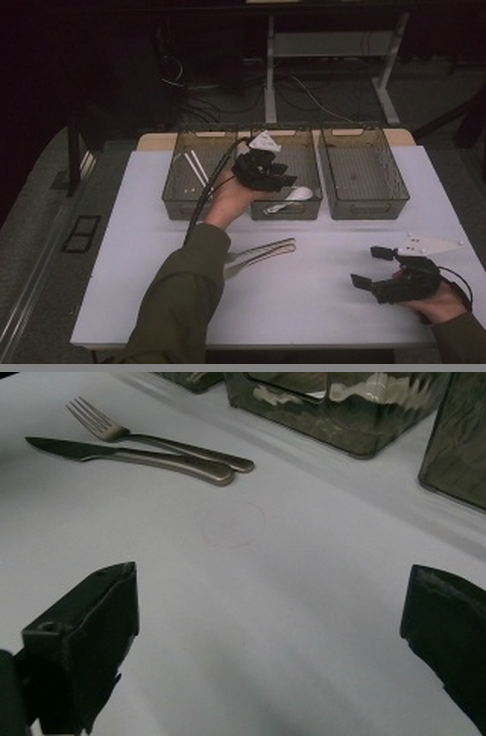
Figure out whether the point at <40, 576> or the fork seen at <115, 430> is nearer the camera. the point at <40, 576>
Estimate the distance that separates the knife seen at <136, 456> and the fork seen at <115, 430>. 58 mm
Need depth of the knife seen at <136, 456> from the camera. 260 mm
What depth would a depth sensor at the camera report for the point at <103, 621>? 73 mm
